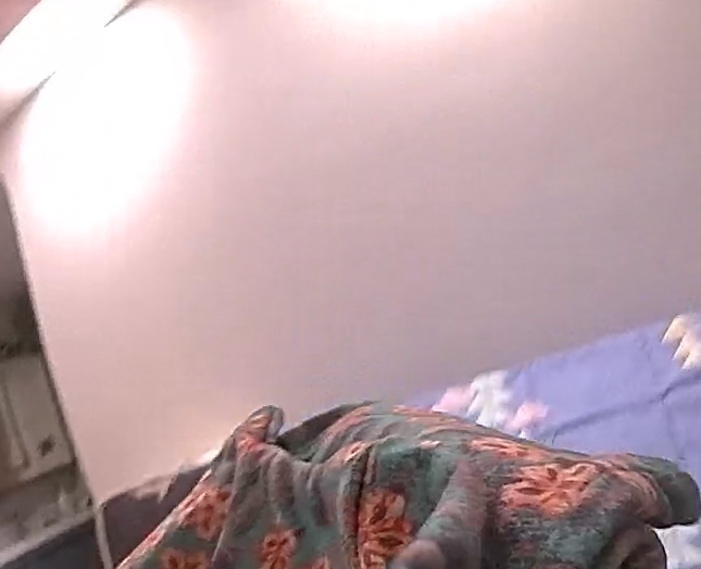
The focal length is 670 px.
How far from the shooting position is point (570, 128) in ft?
4.093

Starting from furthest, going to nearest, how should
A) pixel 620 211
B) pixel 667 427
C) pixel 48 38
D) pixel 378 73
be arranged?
pixel 48 38 → pixel 378 73 → pixel 620 211 → pixel 667 427

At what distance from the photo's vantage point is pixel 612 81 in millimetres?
1205

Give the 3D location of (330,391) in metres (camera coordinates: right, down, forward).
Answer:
(-0.043, 0.237, 1.487)

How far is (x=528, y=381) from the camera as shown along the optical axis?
123.2cm

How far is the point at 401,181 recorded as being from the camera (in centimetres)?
142.1

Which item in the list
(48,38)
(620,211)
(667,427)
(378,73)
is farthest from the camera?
(48,38)

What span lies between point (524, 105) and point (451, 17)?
27.3 centimetres

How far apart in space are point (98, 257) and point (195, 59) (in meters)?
0.609

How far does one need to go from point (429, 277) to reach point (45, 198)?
4.368 ft

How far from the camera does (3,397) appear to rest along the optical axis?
3617mm

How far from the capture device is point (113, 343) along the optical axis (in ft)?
6.009

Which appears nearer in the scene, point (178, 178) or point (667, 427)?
point (667, 427)

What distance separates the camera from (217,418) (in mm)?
1640

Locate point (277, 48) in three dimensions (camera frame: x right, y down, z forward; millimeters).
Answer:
(-197, -595, 1591)

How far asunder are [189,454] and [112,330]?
1.435 ft

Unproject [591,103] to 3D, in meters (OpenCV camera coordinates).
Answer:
(0.440, -0.377, 1.227)

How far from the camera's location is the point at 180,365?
5.589 feet

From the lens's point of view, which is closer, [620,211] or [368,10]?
[620,211]

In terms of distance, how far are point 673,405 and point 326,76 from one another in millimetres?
1043

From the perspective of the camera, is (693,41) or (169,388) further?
(169,388)

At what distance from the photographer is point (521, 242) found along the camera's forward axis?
1295 millimetres

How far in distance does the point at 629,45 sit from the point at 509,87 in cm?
25.5
